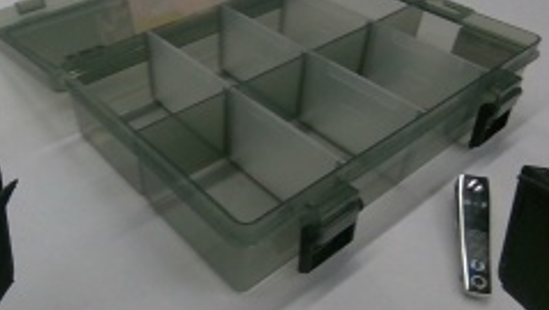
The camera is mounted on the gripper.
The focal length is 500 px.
| pixel column 42, row 70 distance to camera | 25.0 cm. |
| pixel column 150, row 83 camera range | 26.3 cm. |
| pixel column 42, row 70–pixel column 58, row 177 distance | 6.5 cm. |
| pixel column 58, row 177 z-depth | 22.4 cm. |
| pixel column 492, row 242 distance from viewpoint | 21.8 cm. |
| depth at pixel column 53, row 47 | 30.4 cm. |
| which nearer pixel column 106, row 12 vs pixel column 416, row 251 | Pixel column 416, row 251. |
| range pixel column 53, row 47 to pixel column 150, row 83 | 9.0 cm. |
